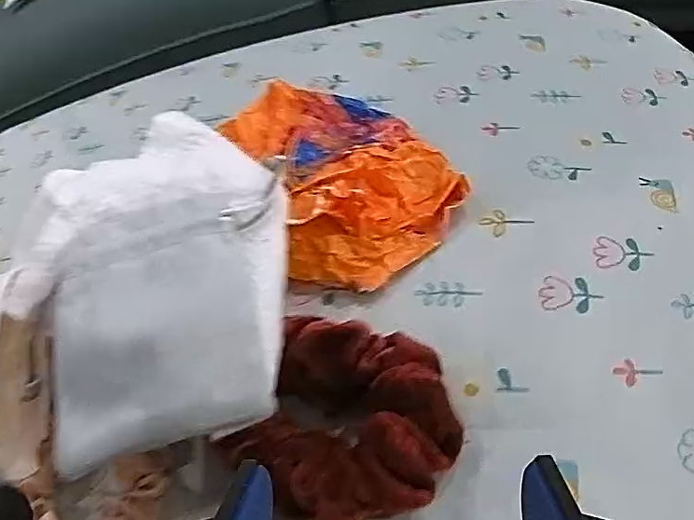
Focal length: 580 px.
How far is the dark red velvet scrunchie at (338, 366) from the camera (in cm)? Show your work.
Real size ≈ 6.7 cm
Opposite edges: (300, 517), (401, 334)
Size in pixels = √((401 − 300)² + (517 − 334)²) = 209 px
Distance from the camera = focal length × real size / size in pixels = 580 × 6.7 / 209 = 18.6 cm
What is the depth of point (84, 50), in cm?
67.7
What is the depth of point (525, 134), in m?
0.257
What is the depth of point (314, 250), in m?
0.224
